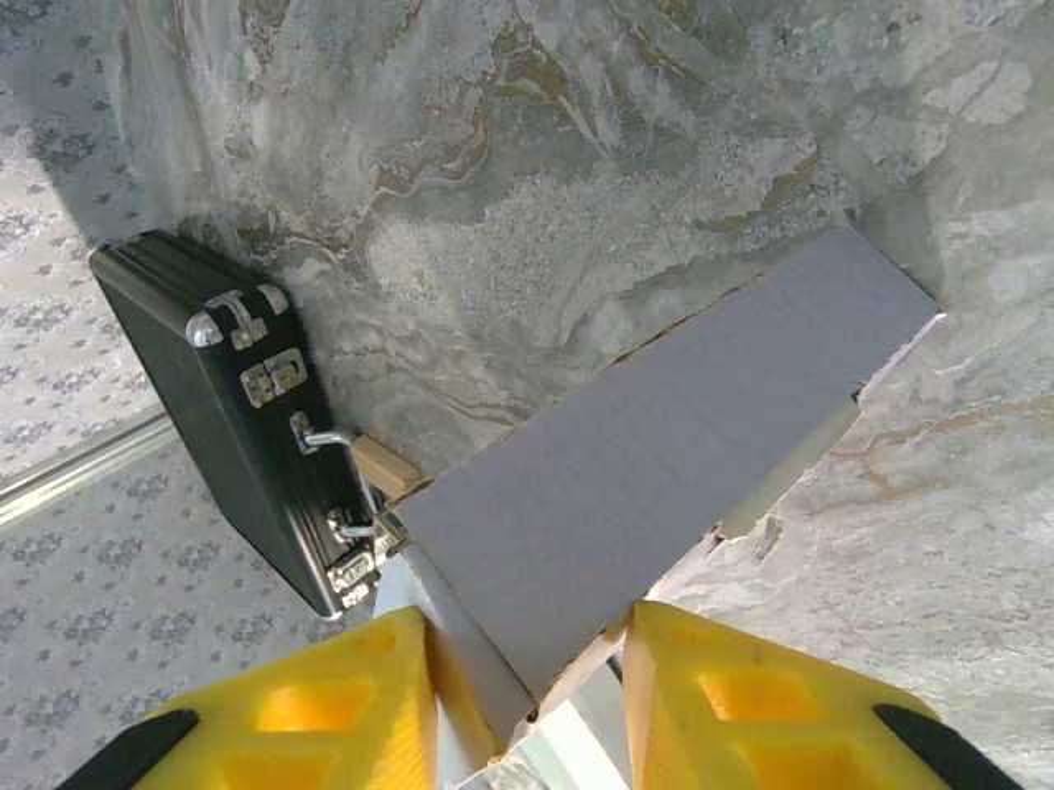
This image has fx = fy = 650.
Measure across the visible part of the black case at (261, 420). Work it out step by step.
Actual span ~ 29.8 cm
Endpoints: (161, 232), (340, 566)
Span in the image = sqrt((340 - 161)**2 + (566 - 232)**2) = 379 px
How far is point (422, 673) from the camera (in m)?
0.074
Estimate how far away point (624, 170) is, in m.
0.190
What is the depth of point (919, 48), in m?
0.127
